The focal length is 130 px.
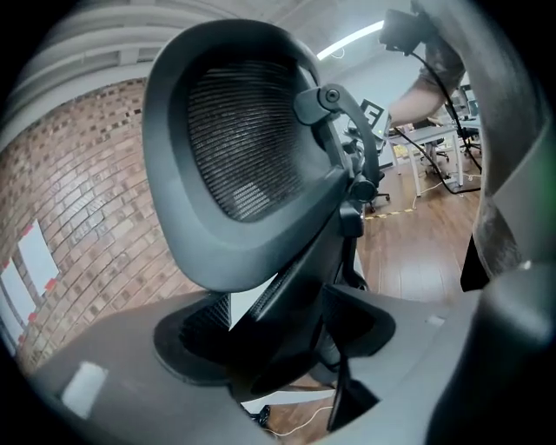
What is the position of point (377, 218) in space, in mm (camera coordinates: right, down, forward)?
(1260, -52, 1413)

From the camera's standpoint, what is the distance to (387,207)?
1.46 meters

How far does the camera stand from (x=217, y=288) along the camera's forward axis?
0.08 meters

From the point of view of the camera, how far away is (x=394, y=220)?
1217 mm

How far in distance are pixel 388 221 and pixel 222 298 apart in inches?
70.69

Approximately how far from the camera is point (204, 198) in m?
0.08

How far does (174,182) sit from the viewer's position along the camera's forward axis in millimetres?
66

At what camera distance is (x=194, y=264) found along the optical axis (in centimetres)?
7.5

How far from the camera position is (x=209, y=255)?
0.08 meters

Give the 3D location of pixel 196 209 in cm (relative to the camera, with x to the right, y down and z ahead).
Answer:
(-5.0, -0.8, 7.3)

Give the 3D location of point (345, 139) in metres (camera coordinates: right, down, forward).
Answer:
(0.175, -0.215, 0.281)

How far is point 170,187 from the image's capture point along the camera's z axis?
66 mm

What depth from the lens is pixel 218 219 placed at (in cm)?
8.1

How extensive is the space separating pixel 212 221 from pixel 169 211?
0.095 ft
